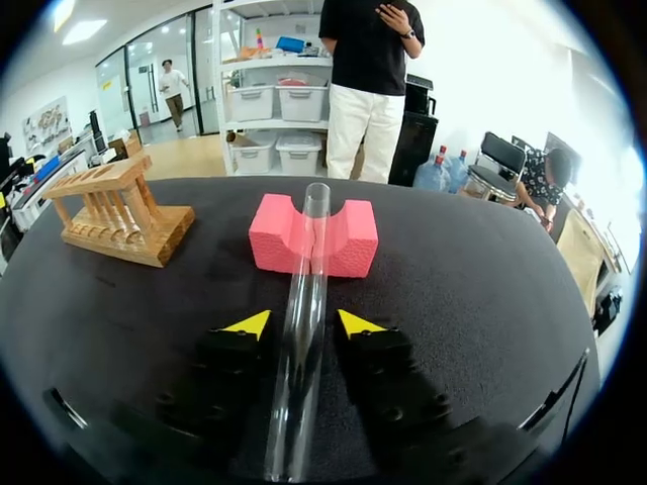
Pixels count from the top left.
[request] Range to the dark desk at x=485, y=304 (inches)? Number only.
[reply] 5.0
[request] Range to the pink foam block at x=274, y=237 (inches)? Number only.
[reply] 5.2
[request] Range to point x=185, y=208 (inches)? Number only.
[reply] 7.1
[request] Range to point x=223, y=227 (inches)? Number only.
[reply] 7.3
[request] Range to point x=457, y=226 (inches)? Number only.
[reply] 8.0
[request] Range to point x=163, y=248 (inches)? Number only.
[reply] 5.7
